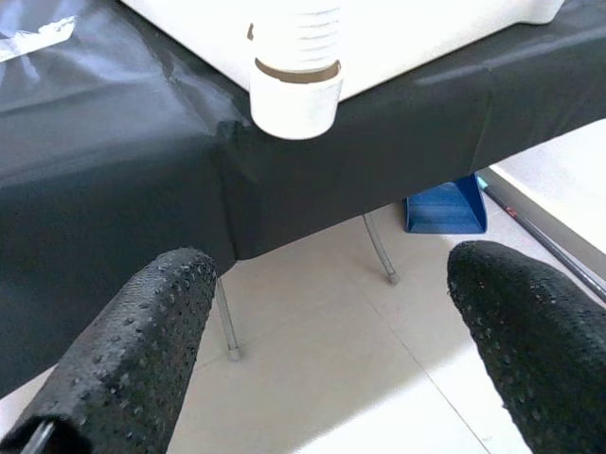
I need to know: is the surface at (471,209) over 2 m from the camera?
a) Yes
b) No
b
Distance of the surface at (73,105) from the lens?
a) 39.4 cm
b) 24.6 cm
b
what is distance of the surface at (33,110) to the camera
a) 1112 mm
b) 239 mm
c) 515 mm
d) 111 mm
b
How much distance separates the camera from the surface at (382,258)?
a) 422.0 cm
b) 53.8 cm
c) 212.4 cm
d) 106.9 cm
d
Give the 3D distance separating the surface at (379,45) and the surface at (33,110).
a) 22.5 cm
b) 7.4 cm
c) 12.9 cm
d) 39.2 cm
a
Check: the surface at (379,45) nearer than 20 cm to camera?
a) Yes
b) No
b
